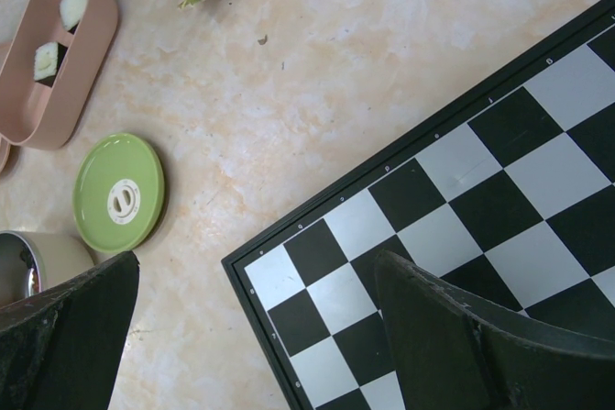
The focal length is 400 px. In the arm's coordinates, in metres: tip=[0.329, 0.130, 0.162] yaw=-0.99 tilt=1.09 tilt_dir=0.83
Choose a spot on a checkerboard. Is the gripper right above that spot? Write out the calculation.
Checkerboard: pixel (508, 201)
Where the gripper would land: (343, 266)
Gap right in the picture ≈ 0.099 m
Gap up in the picture ≈ 0.036 m
Picture right, in the arm's axes = (cos(yaw), sin(yaw)) = (cos(-0.99), sin(-0.99)) = (0.549, -0.836)
Picture up, in the arm's axes = (-sin(yaw), cos(yaw)) = (0.836, 0.549)
Move = gap right · picture right + gap up · picture up = 0.099 · (0.549, -0.836) + 0.036 · (0.836, 0.549) = (0.084, -0.063) m
Goal = tip + move = (0.329, 0.130) + (0.084, -0.063) = (0.413, 0.067) m
Distance to move = √(0.084² + (-0.063)²) = 0.105 m
Lined up (within 0.02 m)? 0.105 ≥ 0.02, so no
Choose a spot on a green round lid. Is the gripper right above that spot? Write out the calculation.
Green round lid: pixel (119, 182)
Where the gripper would land: (343, 266)
Gap right in the picture ≈ -0.219 m
Gap up in the picture ≈ 0.080 m
Picture right, in the arm's axes = (cos(yaw), sin(yaw)) = (cos(-0.99), sin(-0.99)) = (0.549, -0.836)
Picture up, in the arm's axes = (-sin(yaw), cos(yaw)) = (0.836, 0.549)
Move = gap right · picture right + gap up · picture up = -0.219 · (0.549, -0.836) + 0.080 · (0.836, 0.549) = (-0.053, 0.227) m
Goal = tip + move = (0.329, 0.130) + (-0.053, 0.227) = (0.276, 0.357) m
Distance to move = √((-0.053)² + 0.227²) = 0.233 m
Lined up (within 0.02 m)? 0.233 ≥ 0.02, so no
